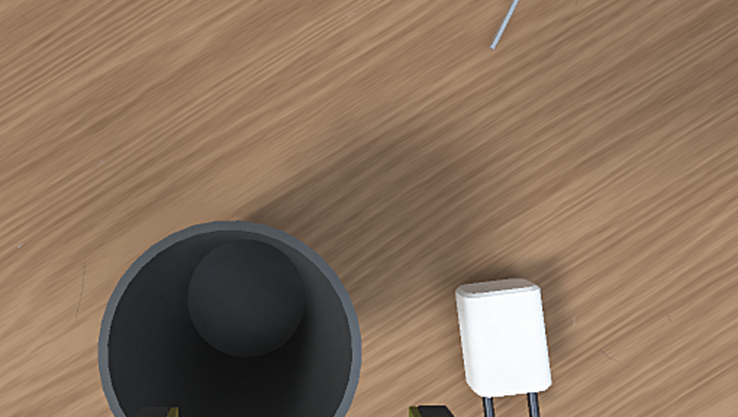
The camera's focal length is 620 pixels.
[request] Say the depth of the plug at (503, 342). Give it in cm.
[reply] About 26.7 cm.
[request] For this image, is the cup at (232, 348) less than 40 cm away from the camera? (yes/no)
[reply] yes
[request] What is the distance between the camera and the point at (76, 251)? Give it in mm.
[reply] I'd say 262 mm.
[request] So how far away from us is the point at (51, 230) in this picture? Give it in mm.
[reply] Estimated at 260 mm.
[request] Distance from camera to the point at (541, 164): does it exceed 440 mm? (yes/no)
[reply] no
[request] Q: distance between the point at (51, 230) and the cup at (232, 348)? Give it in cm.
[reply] Close to 9.5 cm.
